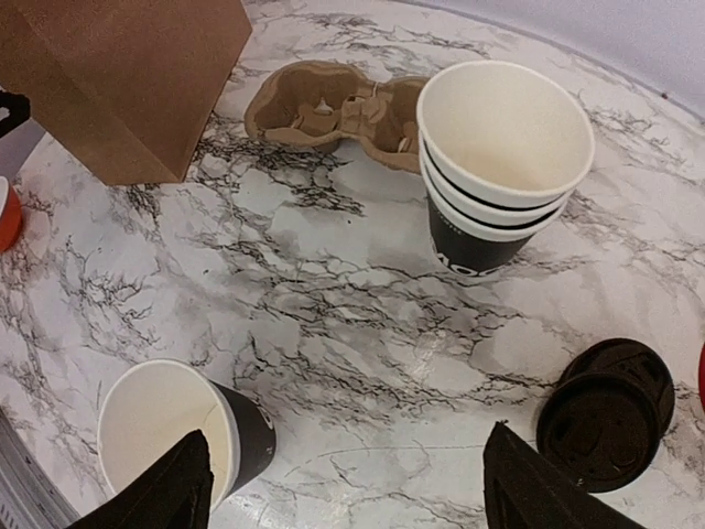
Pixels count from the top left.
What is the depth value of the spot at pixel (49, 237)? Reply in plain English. It's roughly 14.6 inches from the lens.
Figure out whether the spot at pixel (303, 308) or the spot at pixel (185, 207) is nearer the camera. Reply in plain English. Looks like the spot at pixel (303, 308).
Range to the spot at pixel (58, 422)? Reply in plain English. The spot at pixel (58, 422) sits about 11.1 inches away.
